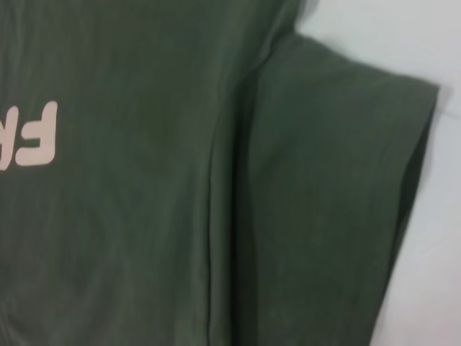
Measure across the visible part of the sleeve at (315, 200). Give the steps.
Real span: about 9.6 cm
Edge pixels: (235, 183), (405, 220)
Apparent span = sqrt((405 - 235)^2 + (220 - 183)^2) = 174 px
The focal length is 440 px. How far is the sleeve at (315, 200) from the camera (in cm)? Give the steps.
Distance = focal length * real span / apparent span = 440 * 9.6 / 174 = 24.3 cm
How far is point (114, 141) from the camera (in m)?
0.30
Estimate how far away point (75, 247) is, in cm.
29.1
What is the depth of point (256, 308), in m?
0.24
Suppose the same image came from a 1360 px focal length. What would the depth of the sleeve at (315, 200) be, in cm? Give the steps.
Distance = focal length * real span / apparent span = 1360 * 9.6 / 174 = 75.0 cm
